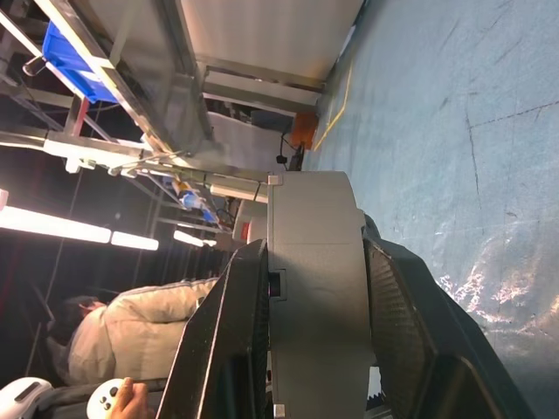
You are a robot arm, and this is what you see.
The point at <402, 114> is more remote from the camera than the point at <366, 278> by 26.8 cm.
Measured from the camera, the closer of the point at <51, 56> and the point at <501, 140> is the point at <501, 140>.
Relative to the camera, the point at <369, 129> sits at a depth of 46.3 cm.
